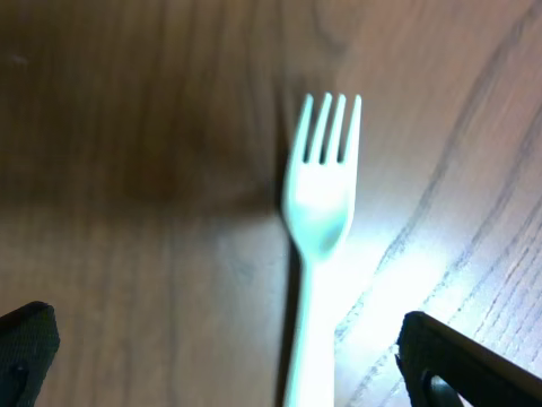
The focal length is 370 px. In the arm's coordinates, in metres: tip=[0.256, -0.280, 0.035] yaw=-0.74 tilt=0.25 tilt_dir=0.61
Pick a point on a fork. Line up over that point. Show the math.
Fork: at (320, 187)
Spot straight below the gripper: (218, 269)
Error right in the image ≈ 0.035 m
Error up in the image ≈ 0.032 m
Image right, in the arm's axes = (cos(yaw), sin(yaw)) = (cos(-0.74), sin(-0.74)) = (0.738, -0.674)
Image up, in the arm's axes = (-sin(yaw), cos(yaw)) = (0.674, 0.738)
Move = error right * image right + error up * image up = 0.035 * (0.738, -0.674) + 0.032 * (0.674, 0.738) = (0.047, 0.000) m
New position = tip + move = (0.256, -0.280) + (0.047, 0.000) = (0.303, -0.280) m
Length of the move = sqrt(0.047^2 + 0.000^2) = 0.047 m
Already lined up (within 0.02 m)? 0.047 >= 0.02, so no
